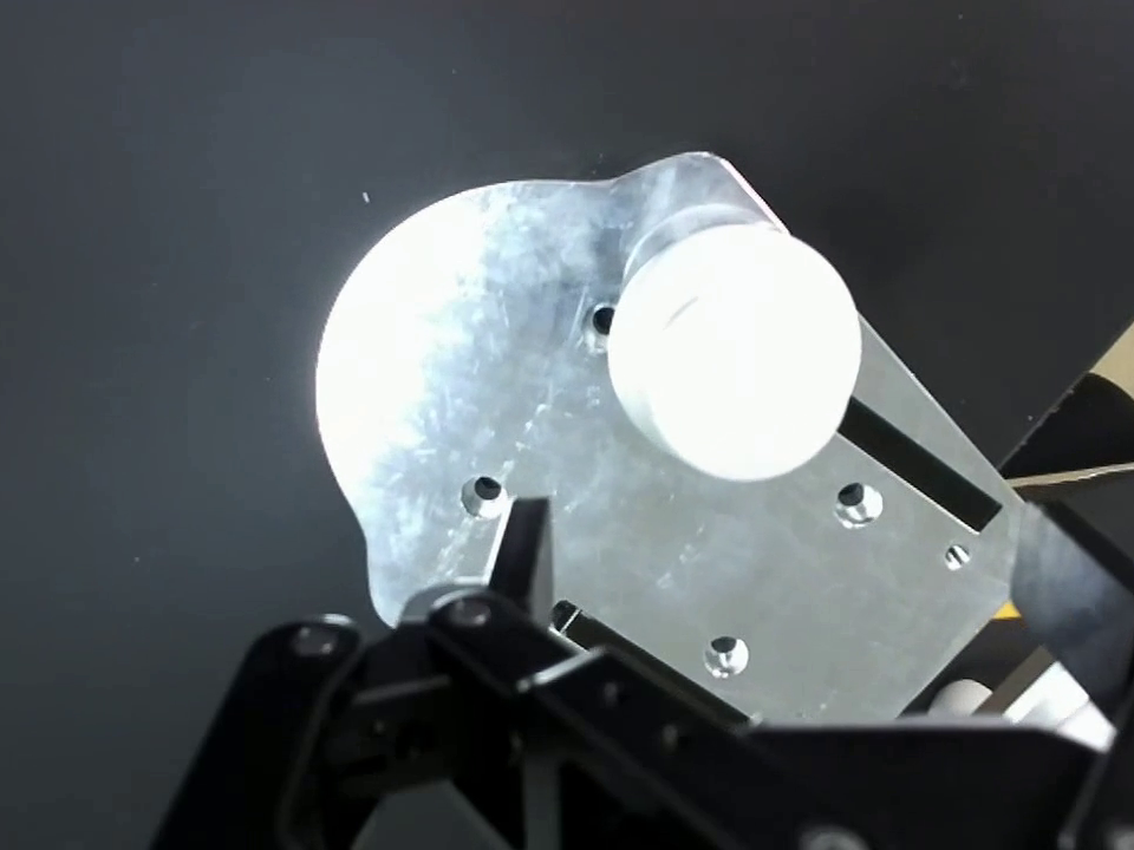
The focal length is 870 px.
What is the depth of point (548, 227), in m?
0.257
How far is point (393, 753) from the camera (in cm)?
11.3
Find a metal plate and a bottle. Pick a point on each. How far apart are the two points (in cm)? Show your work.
Metal plate: at (434, 354), depth: about 26.9 cm
Bottle: at (736, 354), depth: about 16.7 cm
Difference across the image: about 8.2 cm
Depth difference = 26.9 - 16.7 = 10.2 cm
Straight-line distance = sqrt(difference across the image^2 + depth difference^2) = sqrt(8.2^2 + 10.2^2) = 13.1 cm
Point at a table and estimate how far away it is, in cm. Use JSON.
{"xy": [80, 390], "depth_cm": 29.8}
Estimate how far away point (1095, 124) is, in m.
0.263
